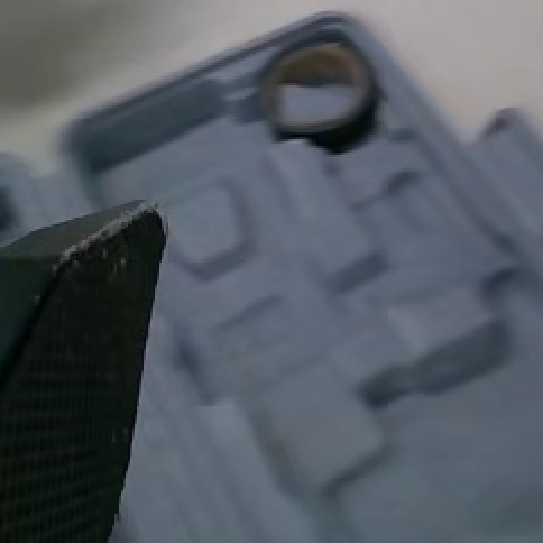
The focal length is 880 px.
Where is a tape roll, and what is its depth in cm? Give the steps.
Location: (317, 86)
Edge pixels: (263, 116), (373, 79)
Span in the image = sqrt((373 - 263)^2 + (116 - 79)^2) = 116 px
Actual span ≈ 4.2 cm
Depth = focal length * actual span / span in the image = 880 * 4.2 / 116 = 31.9 cm
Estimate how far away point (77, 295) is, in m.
0.077
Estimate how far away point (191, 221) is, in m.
0.290
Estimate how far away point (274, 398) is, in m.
0.255
